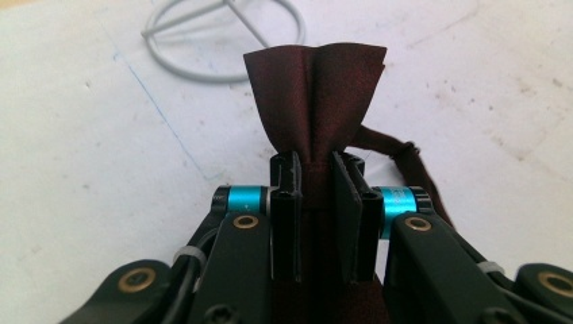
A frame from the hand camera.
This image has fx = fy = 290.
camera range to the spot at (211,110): 21.3 centimeters
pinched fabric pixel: (314,101)
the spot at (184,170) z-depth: 18.6 centimeters
